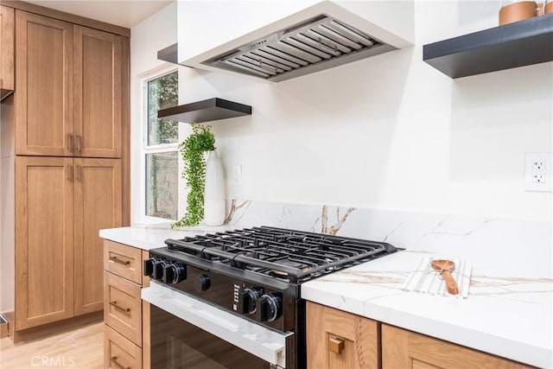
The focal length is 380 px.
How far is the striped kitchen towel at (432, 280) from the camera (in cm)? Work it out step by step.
Edges: (407, 276), (470, 284)
Real span ≈ 17.1 cm
Span in pixels = √((470 - 407)² + (284 - 276)²) = 64 px
Distance = focal length × real span / span in pixels = 380 × 17.1 / 64 = 101.5 cm
